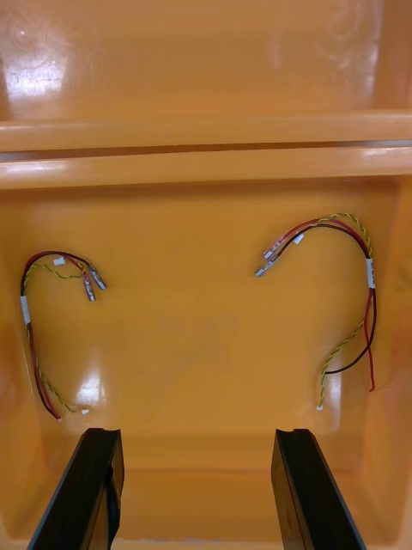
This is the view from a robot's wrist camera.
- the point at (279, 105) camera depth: 22.8cm
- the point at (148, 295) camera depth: 27.1cm
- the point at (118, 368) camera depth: 29.3cm
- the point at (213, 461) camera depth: 32.0cm
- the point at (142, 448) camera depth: 31.8cm
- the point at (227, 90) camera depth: 22.6cm
